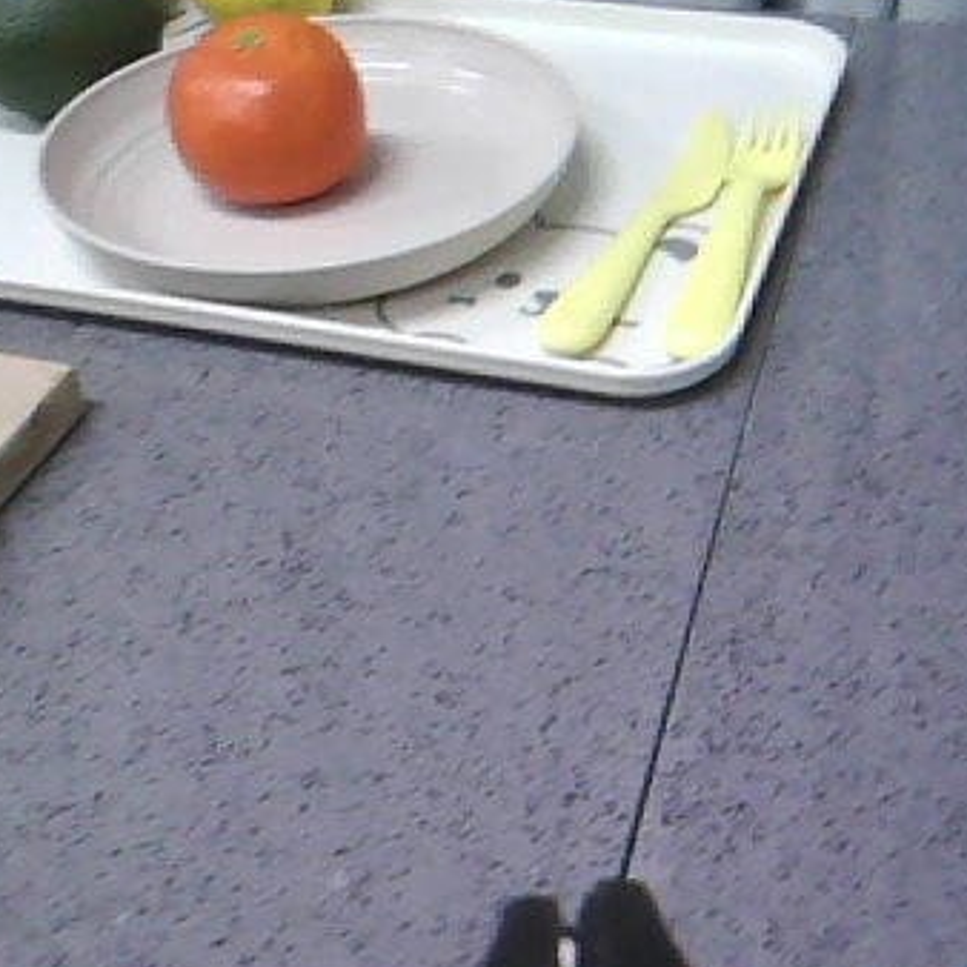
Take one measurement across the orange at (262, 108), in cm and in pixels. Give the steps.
True span ~ 6.8 cm
Edge pixels: (170, 108), (364, 108)
Span in the image = 364 - 170 = 194 px
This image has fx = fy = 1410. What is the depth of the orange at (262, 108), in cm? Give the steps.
Depth = focal length * true span / span in the image = 1410 * 6.8 / 194 = 49.4 cm
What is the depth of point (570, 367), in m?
0.439
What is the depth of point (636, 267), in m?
0.491
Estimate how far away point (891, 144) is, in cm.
56.6
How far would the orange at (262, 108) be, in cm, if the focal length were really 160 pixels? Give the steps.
Depth = focal length * true span / span in the image = 160 * 6.8 / 194 = 5.6 cm
